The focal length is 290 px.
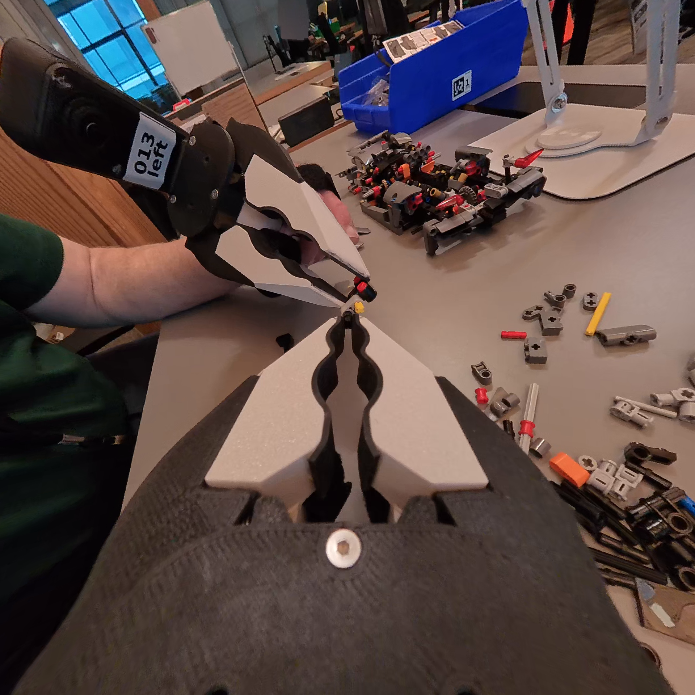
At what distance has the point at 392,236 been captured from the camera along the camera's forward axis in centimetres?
33.9

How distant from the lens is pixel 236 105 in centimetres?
65.5

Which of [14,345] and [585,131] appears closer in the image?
[14,345]

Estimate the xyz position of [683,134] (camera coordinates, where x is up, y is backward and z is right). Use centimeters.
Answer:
(20.7, -28.2, 32.6)

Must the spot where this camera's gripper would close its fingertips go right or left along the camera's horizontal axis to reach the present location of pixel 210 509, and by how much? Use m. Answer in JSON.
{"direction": "left", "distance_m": 0.028}

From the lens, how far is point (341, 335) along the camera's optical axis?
12.4cm

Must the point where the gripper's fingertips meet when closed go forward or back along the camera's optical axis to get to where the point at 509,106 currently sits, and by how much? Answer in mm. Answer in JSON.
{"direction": "forward", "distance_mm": 318}

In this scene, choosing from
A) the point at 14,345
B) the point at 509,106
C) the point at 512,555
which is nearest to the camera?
the point at 512,555

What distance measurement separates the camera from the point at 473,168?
1.014 ft

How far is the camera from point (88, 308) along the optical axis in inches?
14.20

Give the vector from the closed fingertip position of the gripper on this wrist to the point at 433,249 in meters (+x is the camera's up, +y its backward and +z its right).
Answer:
(0.080, -0.131, 0.083)

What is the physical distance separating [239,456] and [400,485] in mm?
38

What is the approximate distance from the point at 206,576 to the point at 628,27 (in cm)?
415.5

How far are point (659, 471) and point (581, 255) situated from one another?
0.168 m

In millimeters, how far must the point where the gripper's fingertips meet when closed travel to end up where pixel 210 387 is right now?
185

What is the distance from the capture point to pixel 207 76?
354.2 cm

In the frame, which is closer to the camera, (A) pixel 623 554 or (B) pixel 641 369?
(A) pixel 623 554

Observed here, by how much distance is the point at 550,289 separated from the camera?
0.224m

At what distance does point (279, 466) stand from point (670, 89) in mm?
432

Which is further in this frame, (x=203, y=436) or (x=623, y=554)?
(x=623, y=554)

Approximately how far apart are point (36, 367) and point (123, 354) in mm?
199

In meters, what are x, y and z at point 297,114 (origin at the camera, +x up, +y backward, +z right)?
(0.542, -0.677, -0.116)

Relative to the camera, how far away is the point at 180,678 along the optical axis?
0.122ft

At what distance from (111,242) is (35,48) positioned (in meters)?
0.657

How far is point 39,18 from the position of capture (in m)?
3.578

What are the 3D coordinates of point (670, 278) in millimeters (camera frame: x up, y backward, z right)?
(47, -198, 219)

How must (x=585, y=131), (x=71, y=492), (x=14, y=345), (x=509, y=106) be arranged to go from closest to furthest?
(x=71, y=492)
(x=14, y=345)
(x=585, y=131)
(x=509, y=106)
